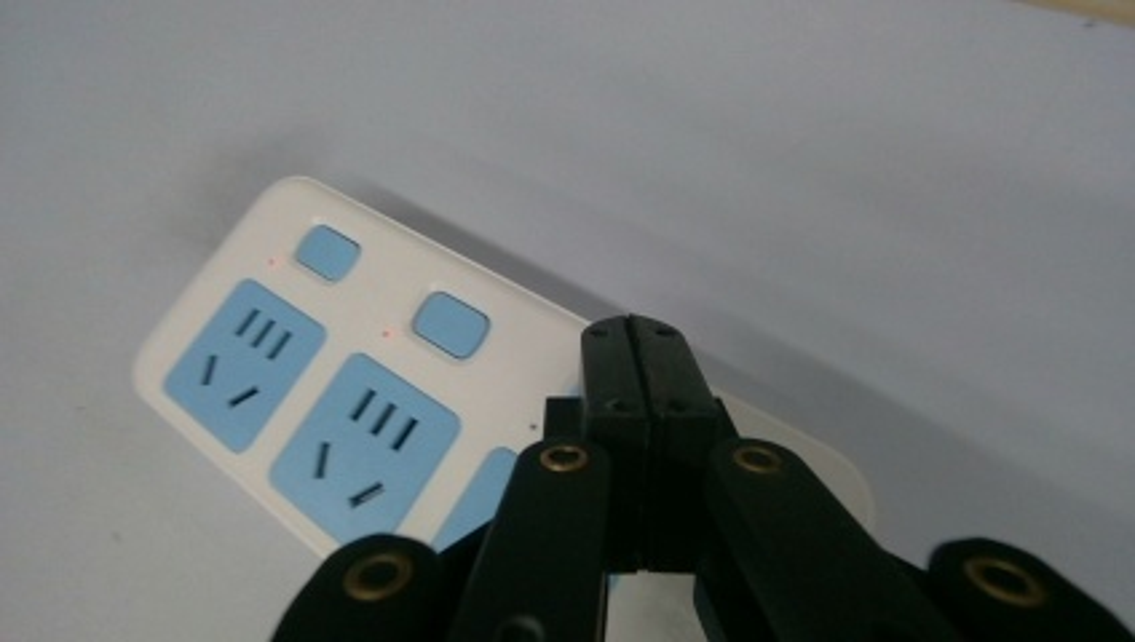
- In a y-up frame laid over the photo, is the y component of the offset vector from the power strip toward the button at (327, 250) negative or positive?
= positive
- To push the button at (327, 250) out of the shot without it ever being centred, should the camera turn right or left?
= right
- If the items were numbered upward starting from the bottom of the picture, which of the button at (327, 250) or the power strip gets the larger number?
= the button
